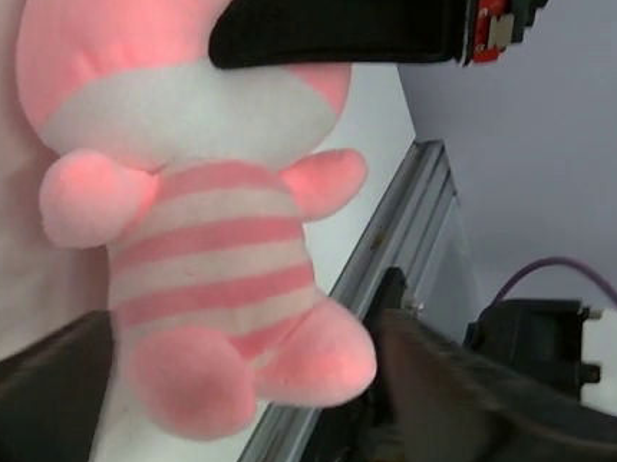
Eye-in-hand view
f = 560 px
**What is the depth value of point x=88, y=353?
Options: 25.0 cm | 6.1 cm | 3.0 cm | 12.3 cm**
12.3 cm

**what's the real distance point x=451, y=439 to point x=502, y=46
Options: 16.7 cm | 11.8 cm**
11.8 cm

**How far away does point x=502, y=46 sit from the point where this was shot?
Options: 16.7 cm | 27.5 cm**
16.7 cm

**How much distance separates the camera from point x=69, y=307?
Options: 20.2 cm | 46.9 cm | 13.3 cm | 30.8 cm**
20.2 cm

**Estimate the distance that separates point x=511, y=281 and point x=462, y=365.
Options: 63.2 cm | 102.8 cm**
63.2 cm

**Tell me the distance from the camera to point x=511, y=281.
Options: 69.4 cm | 41.8 cm**
69.4 cm

**In terms of distance to the camera, which is greater: point x=462, y=365 or point x=131, y=337?
Options: point x=131, y=337 | point x=462, y=365**
point x=131, y=337

